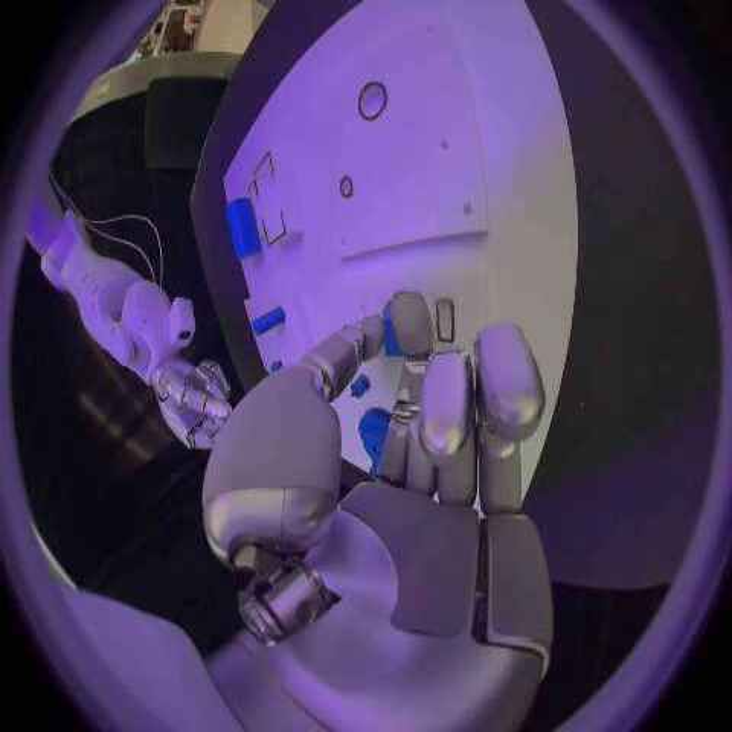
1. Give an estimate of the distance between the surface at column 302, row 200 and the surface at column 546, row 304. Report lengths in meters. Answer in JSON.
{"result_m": 0.201}
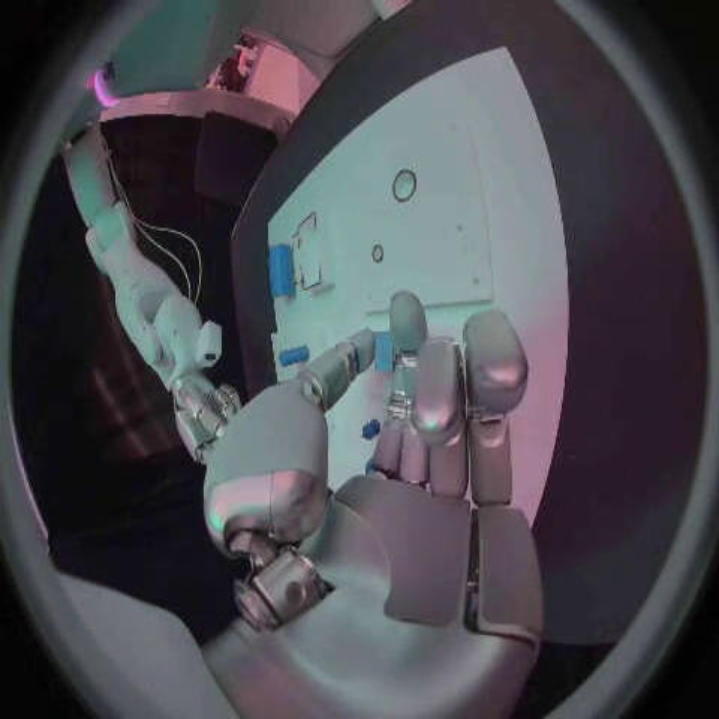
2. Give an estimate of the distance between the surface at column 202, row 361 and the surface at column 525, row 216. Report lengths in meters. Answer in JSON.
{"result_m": 0.392}
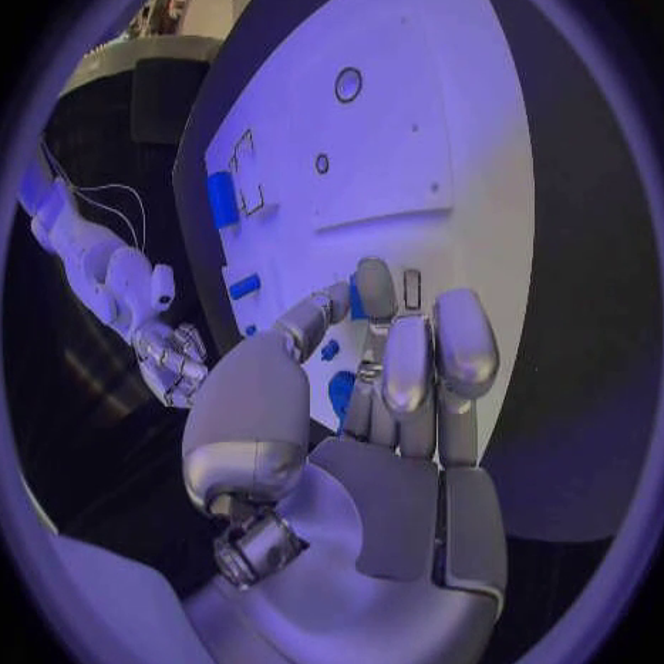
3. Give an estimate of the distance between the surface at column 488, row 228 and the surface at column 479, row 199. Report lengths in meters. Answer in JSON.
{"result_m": 0.015}
